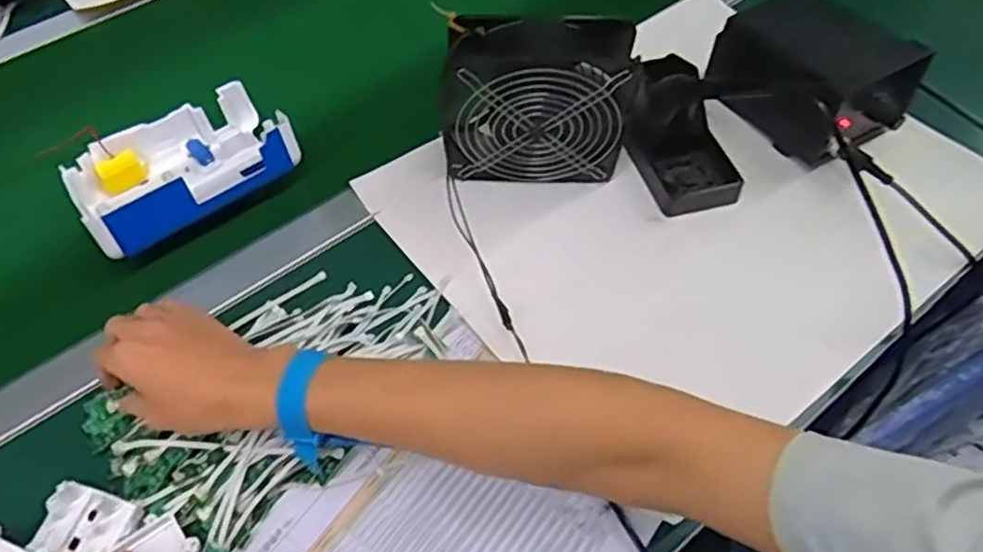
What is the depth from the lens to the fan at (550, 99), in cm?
60.9
